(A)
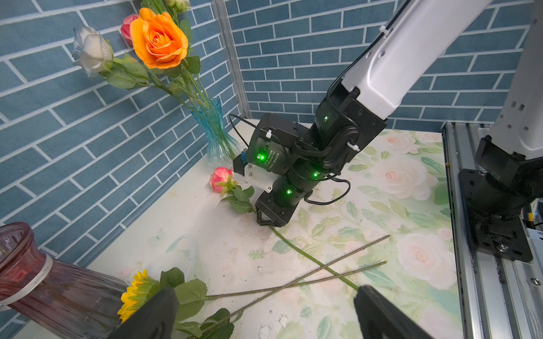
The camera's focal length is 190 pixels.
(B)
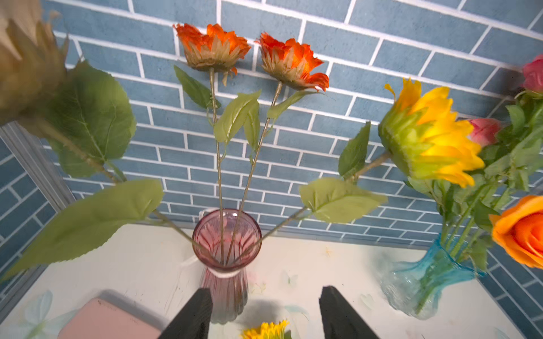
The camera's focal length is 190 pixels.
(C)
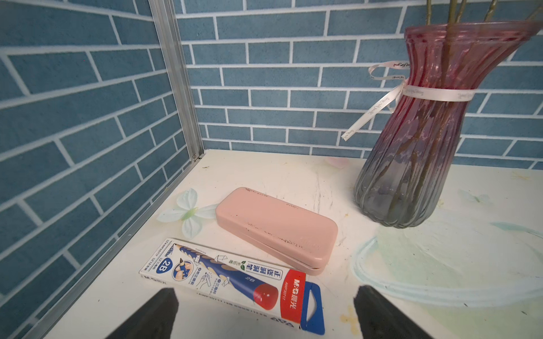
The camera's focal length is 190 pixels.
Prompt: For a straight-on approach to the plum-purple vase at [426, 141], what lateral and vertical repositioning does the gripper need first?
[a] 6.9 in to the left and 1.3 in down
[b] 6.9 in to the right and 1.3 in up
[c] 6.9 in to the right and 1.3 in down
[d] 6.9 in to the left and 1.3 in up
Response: b

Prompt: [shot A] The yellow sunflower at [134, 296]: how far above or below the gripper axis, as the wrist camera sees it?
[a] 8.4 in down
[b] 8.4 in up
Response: a

